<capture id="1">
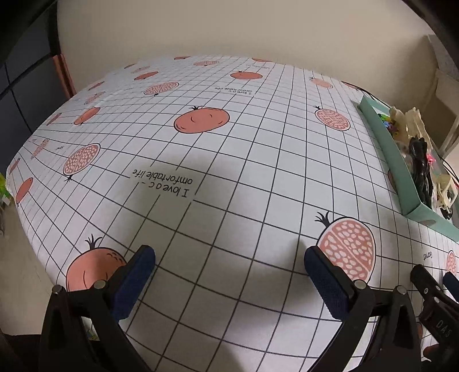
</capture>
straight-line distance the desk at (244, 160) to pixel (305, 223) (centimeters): 8.1
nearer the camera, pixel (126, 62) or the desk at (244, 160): desk at (244, 160)
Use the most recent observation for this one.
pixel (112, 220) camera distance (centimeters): 12.8
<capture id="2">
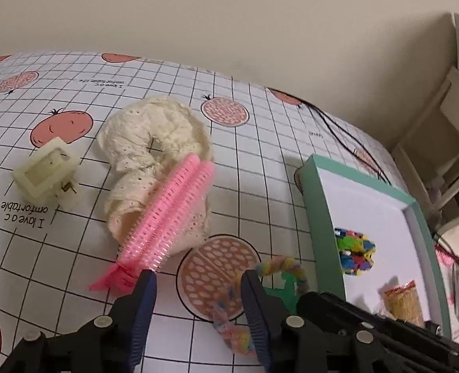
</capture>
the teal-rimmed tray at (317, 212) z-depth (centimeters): 21.9
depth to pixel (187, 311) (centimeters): 14.2
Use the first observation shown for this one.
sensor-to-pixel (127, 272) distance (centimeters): 7.3
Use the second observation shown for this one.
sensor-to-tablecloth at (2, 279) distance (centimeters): 10.2
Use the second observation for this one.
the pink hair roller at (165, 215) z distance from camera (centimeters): 13.7
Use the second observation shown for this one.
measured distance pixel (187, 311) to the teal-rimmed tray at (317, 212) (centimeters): 14.7
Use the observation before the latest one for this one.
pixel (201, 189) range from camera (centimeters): 14.6
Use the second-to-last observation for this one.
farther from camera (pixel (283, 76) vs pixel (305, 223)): pixel (283, 76)
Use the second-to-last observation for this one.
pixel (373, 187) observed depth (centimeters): 14.9
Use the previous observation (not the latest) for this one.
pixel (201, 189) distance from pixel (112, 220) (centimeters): 8.4
